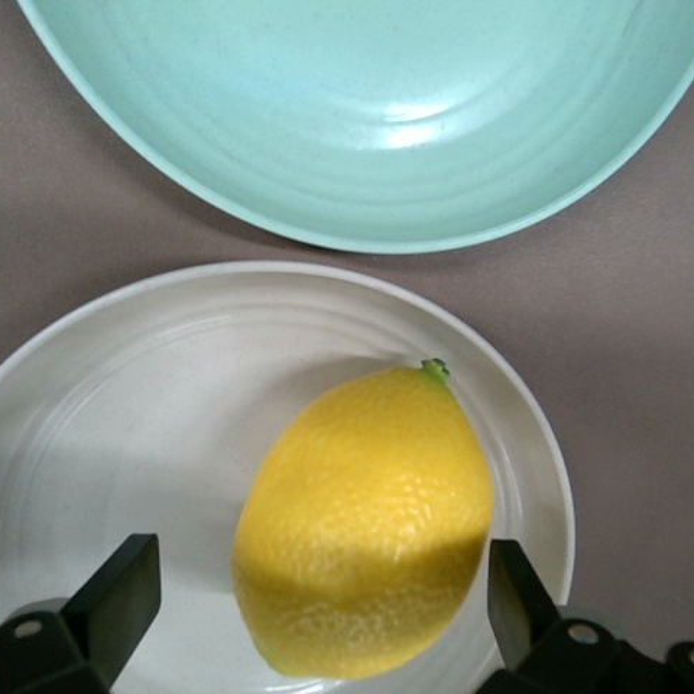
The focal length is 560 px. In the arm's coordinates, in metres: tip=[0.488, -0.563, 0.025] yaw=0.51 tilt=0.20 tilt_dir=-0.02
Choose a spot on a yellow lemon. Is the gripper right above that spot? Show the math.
Yellow lemon: pixel (365, 521)
Going straight down, the gripper lands at: (325, 565)
Error right in the image ≈ 0.006 m
Error up in the image ≈ 0.029 m
Image right, in the arm's axes = (cos(yaw), sin(yaw)) = (cos(0.51), sin(0.51)) = (0.873, 0.488)
Image up, in the arm's axes = (-sin(yaw), cos(yaw)) = (-0.488, 0.873)
Move = error right × image right + error up × image up = 0.006 × (0.873, 0.488) + 0.029 × (-0.488, 0.873) = (-0.009, 0.028) m
Goal = tip + move = (0.488, -0.563) + (-0.009, 0.028) = (0.479, -0.535) m
Distance to move = √((-0.009)² + 0.028²) = 0.029 m
Lined up (within 0.02 m)? 0.029 ≥ 0.02, so no
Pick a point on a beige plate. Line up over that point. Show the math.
Beige plate: pixel (110, 435)
Going straight down, the gripper lands at: (325, 565)
Error right in the image ≈ -0.064 m
Error up in the image ≈ 0.036 m
Image right, in the arm's axes = (cos(yaw), sin(yaw)) = (cos(0.51), sin(0.51)) = (0.873, 0.488)
Image up, in the arm's axes = (-sin(yaw), cos(yaw)) = (-0.488, 0.873)
Move = error right × image right + error up × image up = -0.064 × (0.873, 0.488) + 0.036 × (-0.488, 0.873) = (-0.073, 0.000) m
Goal = tip + move = (0.488, -0.563) + (-0.073, 0.000) = (0.415, -0.563) m
Distance to move = √((-0.073)² + 0.000²) = 0.073 m
Lined up already (within 0.02 m)? 0.073 ≥ 0.02, so no
